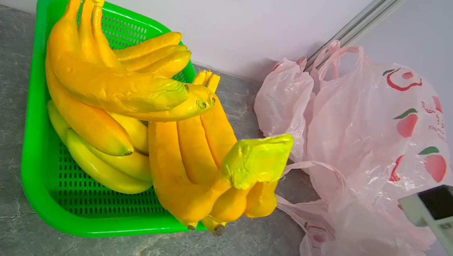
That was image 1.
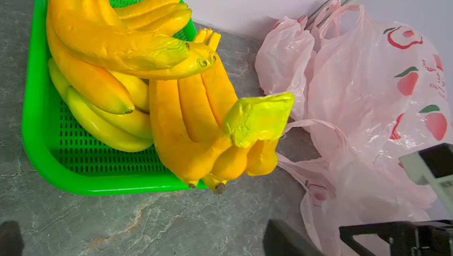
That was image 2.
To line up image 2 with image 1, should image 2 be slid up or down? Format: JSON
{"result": "down"}
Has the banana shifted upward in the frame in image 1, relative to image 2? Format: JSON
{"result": "no"}
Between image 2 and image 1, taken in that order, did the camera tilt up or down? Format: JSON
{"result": "up"}
